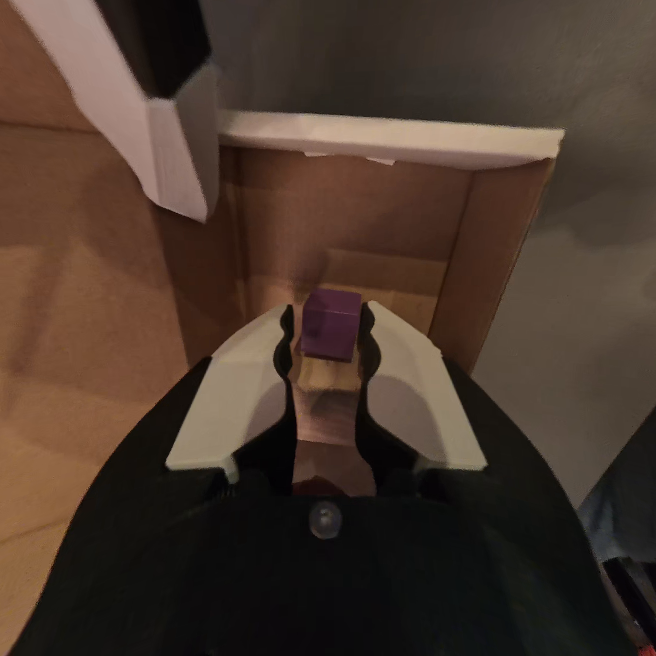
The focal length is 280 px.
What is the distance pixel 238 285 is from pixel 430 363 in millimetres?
101

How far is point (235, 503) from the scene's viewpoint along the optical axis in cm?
5.1

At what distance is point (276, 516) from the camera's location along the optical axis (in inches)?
1.94

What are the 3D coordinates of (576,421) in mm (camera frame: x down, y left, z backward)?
(57, -151, -167)

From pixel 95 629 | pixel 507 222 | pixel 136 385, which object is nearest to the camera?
pixel 95 629

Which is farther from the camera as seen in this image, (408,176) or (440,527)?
(408,176)

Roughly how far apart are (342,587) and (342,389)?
10.9 cm

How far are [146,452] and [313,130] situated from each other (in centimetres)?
8.6

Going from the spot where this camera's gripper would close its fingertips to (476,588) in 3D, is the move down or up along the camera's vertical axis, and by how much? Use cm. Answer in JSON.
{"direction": "down", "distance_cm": 5.0}

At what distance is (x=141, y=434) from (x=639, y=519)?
0.32 meters

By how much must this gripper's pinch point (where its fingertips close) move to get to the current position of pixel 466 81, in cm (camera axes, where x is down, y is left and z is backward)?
(-7.9, -5.0, 4.3)

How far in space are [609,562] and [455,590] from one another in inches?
32.08

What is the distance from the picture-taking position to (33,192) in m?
0.07

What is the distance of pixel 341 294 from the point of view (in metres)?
0.14

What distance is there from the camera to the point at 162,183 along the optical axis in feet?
0.22

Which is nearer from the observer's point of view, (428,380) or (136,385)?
(428,380)

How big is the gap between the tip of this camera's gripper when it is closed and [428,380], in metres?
0.07

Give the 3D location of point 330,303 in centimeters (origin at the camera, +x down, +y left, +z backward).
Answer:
(-1.1, -0.1, -12.8)

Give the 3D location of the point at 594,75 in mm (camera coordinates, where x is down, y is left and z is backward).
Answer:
(-87, -91, -94)

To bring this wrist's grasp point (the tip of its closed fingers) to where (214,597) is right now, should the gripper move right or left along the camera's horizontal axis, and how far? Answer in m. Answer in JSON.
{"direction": "left", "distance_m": 0.017}

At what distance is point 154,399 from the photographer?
11.2 centimetres

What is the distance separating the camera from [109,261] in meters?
0.09

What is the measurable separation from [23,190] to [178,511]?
8.6cm

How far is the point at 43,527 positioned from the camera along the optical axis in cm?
11.4

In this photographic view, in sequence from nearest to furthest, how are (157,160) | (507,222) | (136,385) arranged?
(157,160) < (507,222) < (136,385)

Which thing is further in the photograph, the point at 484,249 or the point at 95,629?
the point at 484,249

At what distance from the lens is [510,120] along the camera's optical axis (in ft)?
0.34
